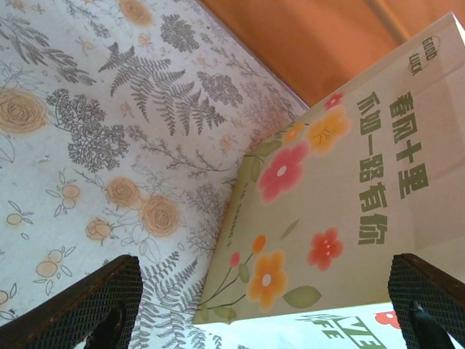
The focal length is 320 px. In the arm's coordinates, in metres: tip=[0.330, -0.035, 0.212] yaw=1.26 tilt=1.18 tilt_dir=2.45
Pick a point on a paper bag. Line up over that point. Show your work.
Paper bag: pixel (401, 165)
Going straight down, the gripper lands at: (69, 321)
Gap right in the image ≈ 0.107 m
Gap up in the image ≈ 0.079 m
Image right, in the arm's axes = (cos(yaw), sin(yaw)) = (cos(1.26), sin(1.26)) = (0.306, 0.952)
Image up, in the arm's axes = (-sin(yaw), cos(yaw)) = (-0.952, 0.306)
Move = gap right × image right + gap up × image up = 0.107 × (0.306, 0.952) + 0.079 × (-0.952, 0.306) = (-0.042, 0.126) m
Target = tip + move = (0.330, -0.035) + (-0.042, 0.126) = (0.288, 0.091) m
Length of the move = √((-0.042)² + 0.126²) = 0.133 m
Lined up already (within 0.02 m)? 0.133 ≥ 0.02, so no
